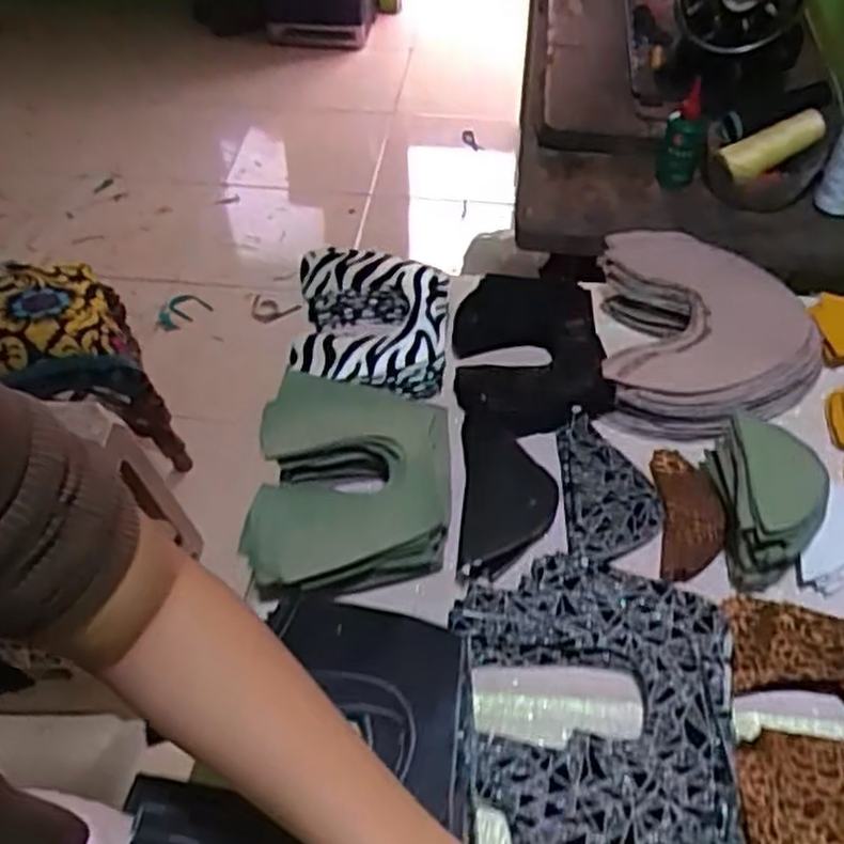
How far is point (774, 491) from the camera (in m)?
0.593
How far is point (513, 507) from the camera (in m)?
0.640
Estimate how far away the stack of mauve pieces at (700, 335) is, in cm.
73.2
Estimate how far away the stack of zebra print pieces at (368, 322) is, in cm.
76.3
